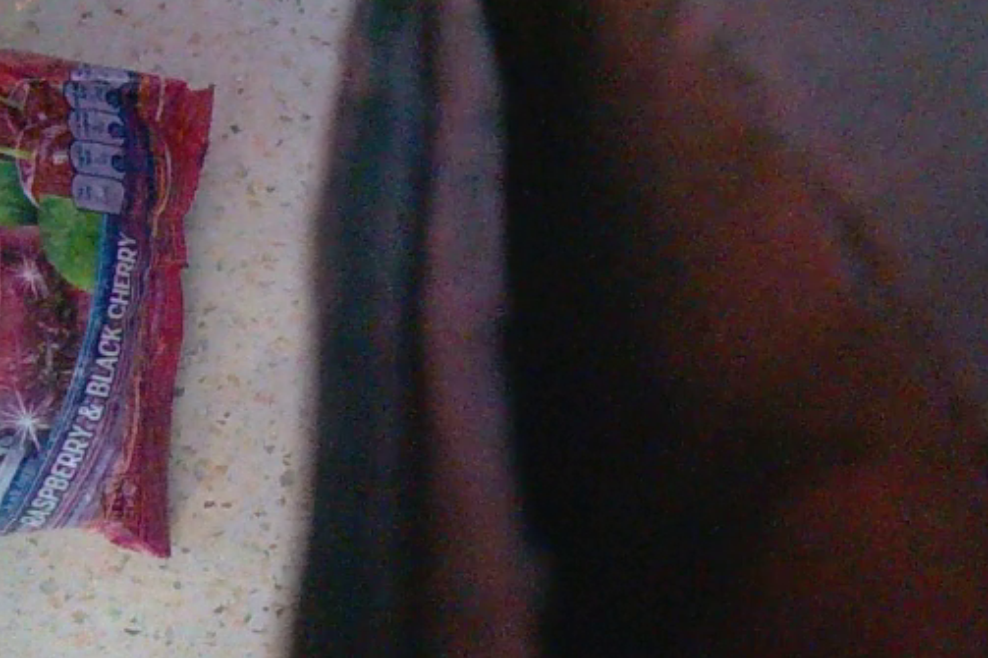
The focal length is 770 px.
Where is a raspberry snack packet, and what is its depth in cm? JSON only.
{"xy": [61, 162], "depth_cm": 17.2}
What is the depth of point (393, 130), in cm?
20.3
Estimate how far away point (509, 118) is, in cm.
20.4
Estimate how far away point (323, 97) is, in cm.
22.9
